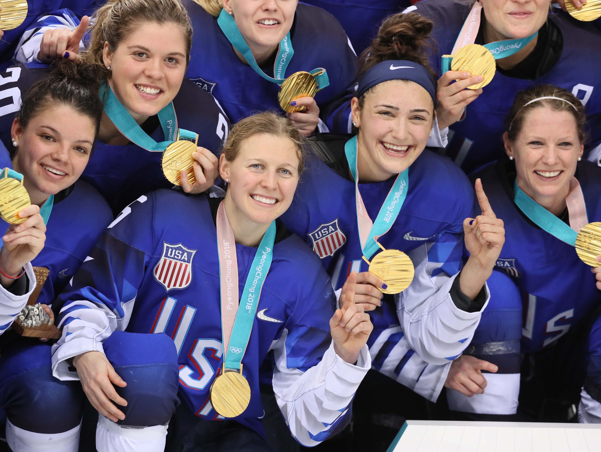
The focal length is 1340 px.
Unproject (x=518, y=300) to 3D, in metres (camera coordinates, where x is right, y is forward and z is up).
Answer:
(0.95, 5.81, -0.32)

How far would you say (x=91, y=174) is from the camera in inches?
216

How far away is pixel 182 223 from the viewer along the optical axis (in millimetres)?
5035

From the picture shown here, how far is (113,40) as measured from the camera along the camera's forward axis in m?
5.21

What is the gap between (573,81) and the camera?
248 inches

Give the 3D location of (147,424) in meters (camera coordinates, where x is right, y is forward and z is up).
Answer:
(-0.49, 4.31, -0.64)

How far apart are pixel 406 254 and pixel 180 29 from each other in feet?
4.28

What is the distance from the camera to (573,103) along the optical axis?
584 cm

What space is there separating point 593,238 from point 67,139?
222 centimetres

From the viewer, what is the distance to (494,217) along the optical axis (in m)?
5.29

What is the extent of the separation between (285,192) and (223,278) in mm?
399

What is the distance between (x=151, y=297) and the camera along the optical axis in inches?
198

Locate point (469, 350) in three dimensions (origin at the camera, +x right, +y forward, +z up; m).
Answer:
(0.75, 5.96, -0.55)

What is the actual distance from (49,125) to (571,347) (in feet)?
9.54

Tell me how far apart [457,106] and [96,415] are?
193 cm

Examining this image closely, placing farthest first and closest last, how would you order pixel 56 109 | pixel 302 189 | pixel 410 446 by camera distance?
pixel 302 189 → pixel 56 109 → pixel 410 446

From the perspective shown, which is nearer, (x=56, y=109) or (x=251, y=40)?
(x=56, y=109)

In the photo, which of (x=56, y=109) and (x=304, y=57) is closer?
(x=56, y=109)

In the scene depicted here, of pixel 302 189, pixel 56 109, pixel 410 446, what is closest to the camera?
pixel 410 446

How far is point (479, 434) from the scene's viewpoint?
4016 millimetres

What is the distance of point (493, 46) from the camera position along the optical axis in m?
5.90

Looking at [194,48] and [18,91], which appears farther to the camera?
[194,48]

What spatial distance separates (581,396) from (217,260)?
191cm
